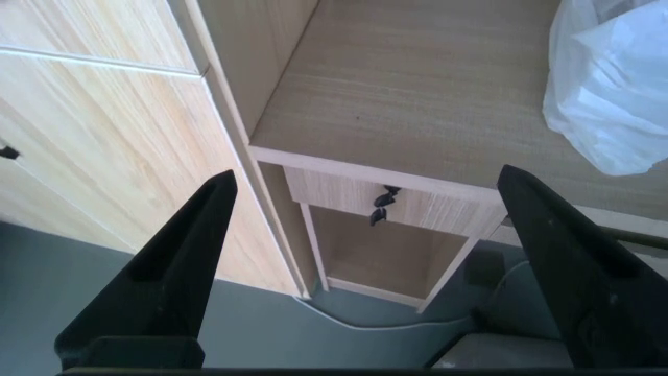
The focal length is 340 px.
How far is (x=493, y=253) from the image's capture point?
1035 millimetres

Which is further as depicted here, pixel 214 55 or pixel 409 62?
pixel 409 62

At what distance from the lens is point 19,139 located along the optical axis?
48.7 cm

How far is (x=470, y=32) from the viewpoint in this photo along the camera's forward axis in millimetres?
496

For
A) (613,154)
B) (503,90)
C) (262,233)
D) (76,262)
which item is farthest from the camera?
(76,262)

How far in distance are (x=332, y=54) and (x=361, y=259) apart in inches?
23.14

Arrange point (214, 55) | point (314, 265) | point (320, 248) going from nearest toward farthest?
point (214, 55) → point (320, 248) → point (314, 265)

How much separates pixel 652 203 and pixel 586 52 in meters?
0.166

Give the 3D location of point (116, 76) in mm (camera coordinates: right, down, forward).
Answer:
(-206, -111, 327)

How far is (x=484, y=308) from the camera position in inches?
37.60

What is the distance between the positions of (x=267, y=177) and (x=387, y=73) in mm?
211

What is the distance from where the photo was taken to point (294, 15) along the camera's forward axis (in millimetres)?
459

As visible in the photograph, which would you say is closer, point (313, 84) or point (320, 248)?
point (313, 84)

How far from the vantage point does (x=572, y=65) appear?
1.134 feet

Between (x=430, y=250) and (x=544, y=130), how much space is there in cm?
58.0

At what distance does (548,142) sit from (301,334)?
790 mm

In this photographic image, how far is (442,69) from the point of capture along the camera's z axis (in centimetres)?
45.4

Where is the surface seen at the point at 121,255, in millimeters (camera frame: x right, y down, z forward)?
(-661, 198, 1073)

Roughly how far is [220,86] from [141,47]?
0.071m

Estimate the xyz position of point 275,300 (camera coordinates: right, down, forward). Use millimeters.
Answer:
(-165, 313, 997)

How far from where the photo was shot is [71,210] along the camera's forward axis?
73.4 cm

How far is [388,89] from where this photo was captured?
0.435m

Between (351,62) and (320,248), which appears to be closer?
(351,62)
